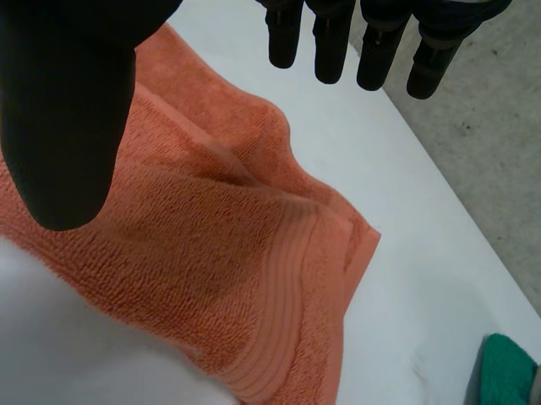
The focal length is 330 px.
Please compute the straight-line distance between the point at [466, 192] and the point at [492, 377].
(A) 8.8 centimetres (B) 35.7 centimetres (C) 71.8 centimetres (D) 17.7 centimetres
Answer:
B
What is the depth separation between the point at [22, 240] and the point at [502, 269], the farther of the two?
(A) 73.3 centimetres (B) 40.6 centimetres
Answer:
B
How far does the camera sit from the point at [466, 192]?
(A) 58.2 centimetres (B) 91.6 centimetres (C) 36.9 centimetres
Answer:
A
how far away is the point at [223, 23] from the camera in this shot
(A) 58.0 centimetres (B) 87.7 centimetres (C) 132.6 centimetres (D) 38.3 centimetres
Answer:
D
How far does the camera sit from the point at [492, 377]?
(A) 30.6 centimetres (B) 17.9 centimetres
Answer:
A
Say how far the point at [22, 240] is from the point at [144, 277].
(A) 5.2 centimetres (B) 3.2 centimetres
Answer:
A
